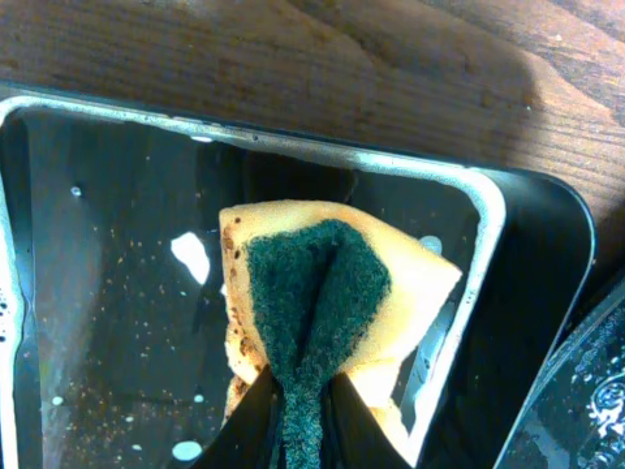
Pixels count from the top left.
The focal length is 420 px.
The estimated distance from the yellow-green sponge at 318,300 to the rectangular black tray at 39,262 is 108mm.
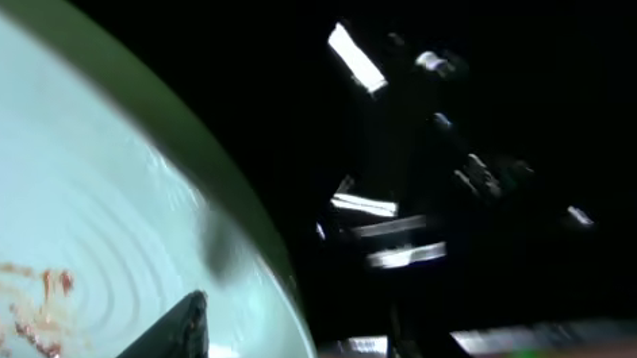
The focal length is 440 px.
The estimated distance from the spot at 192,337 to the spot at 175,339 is 12mm.
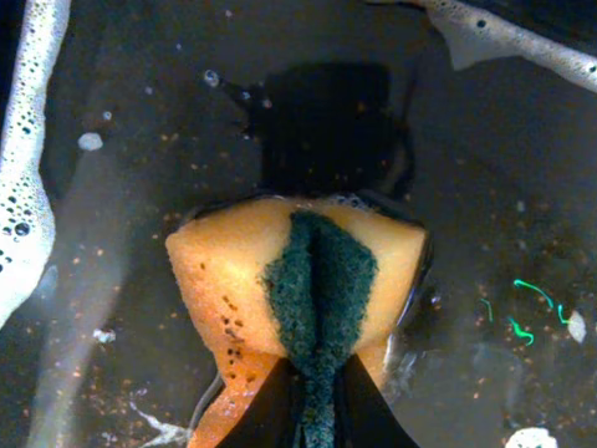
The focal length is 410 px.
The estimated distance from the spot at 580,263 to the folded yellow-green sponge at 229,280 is 83mm.
